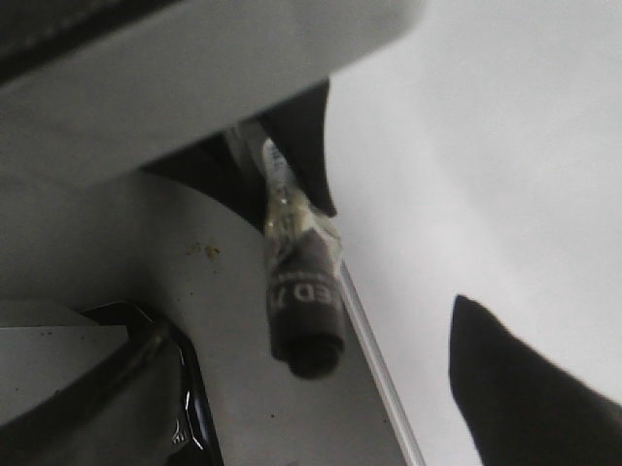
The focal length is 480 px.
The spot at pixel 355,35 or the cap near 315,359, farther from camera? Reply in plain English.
That's the cap near 315,359.
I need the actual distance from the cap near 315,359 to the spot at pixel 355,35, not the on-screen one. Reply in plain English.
The distance is about 3.1 inches.
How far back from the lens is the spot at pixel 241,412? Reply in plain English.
40.0 inches.
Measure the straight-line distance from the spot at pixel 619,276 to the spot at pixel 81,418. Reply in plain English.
I'd say 11.5 inches.
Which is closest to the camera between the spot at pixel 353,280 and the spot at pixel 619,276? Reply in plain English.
Pretty sure it's the spot at pixel 619,276.
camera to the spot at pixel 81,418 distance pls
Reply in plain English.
That's 2.9 inches.
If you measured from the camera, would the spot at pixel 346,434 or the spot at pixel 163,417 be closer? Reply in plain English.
The spot at pixel 163,417, it seems.
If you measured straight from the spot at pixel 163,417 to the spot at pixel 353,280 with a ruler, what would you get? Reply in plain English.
approx 13.1 inches
